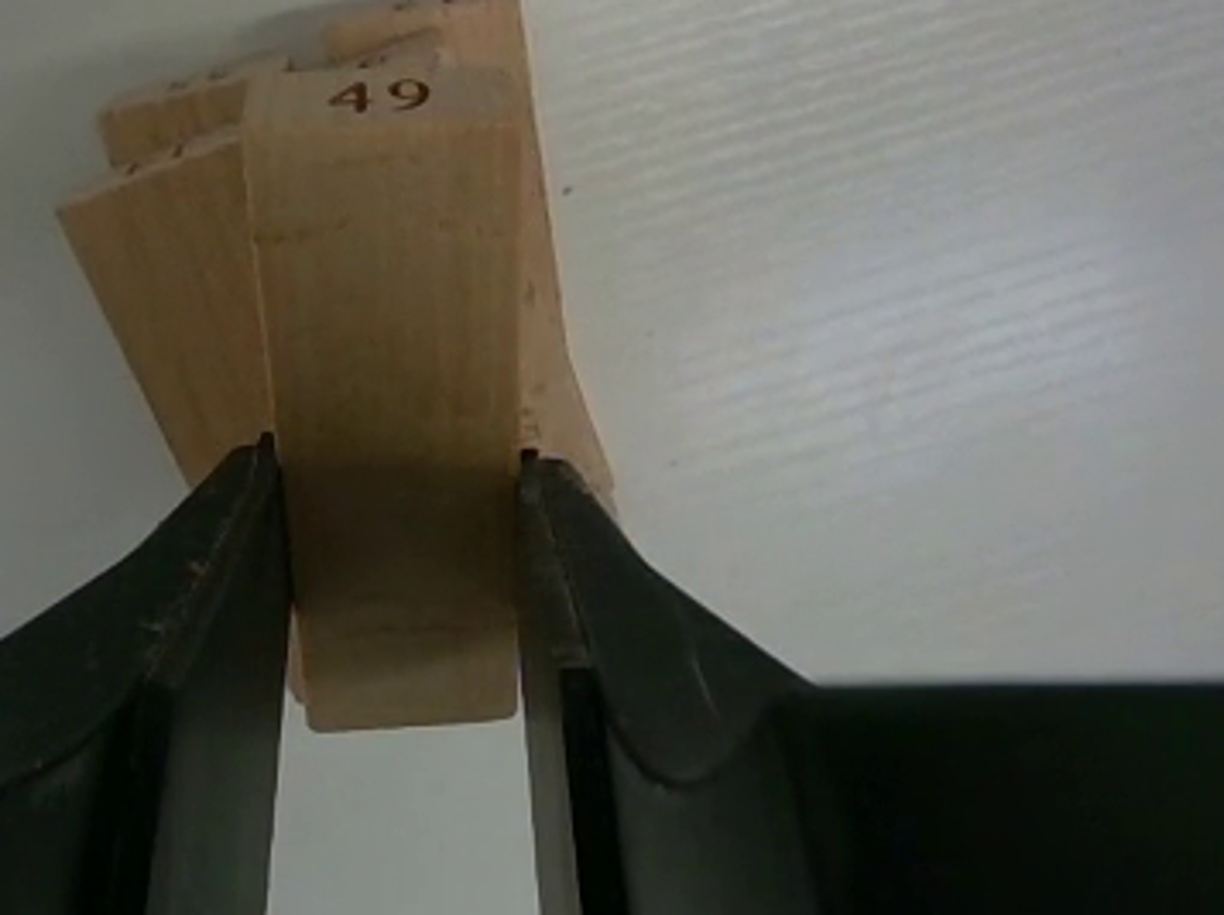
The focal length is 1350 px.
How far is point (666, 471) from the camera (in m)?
0.22
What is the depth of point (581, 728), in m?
0.08
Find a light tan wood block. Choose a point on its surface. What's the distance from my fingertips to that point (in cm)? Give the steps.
Where the fingertips would meet: at (404, 484), depth ≈ 14.9 cm
Light tan wood block: at (378, 169), depth ≈ 12.0 cm
Forward = object depth - fingertip depth = 12.0 - 14.9 = -2.9 cm
Right of the fingertips ≈ -0.1 cm
Down from the fingertips ≈ -3.2 cm
Straight-line distance = √(forward² + right² + down²) = √((-2.9)² + (-0.1)² + (-3.2)²) = 4.3 cm
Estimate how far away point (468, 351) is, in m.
0.13
